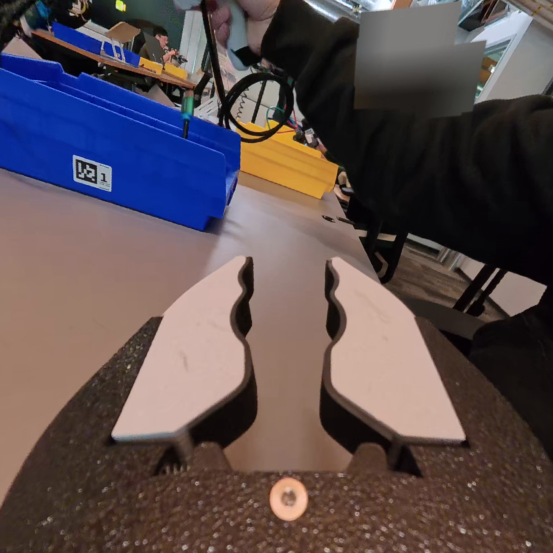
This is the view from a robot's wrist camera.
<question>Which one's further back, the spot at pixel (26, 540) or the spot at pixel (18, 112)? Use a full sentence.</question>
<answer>Seen from the camera, of the spot at pixel (26, 540) and the spot at pixel (18, 112) the further one is the spot at pixel (18, 112).</answer>
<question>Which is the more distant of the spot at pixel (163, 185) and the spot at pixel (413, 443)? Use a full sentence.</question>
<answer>Of the spot at pixel (163, 185) and the spot at pixel (413, 443), the more remote from the camera is the spot at pixel (163, 185).</answer>
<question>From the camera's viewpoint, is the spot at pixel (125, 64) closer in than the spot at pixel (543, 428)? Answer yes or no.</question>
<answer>no</answer>
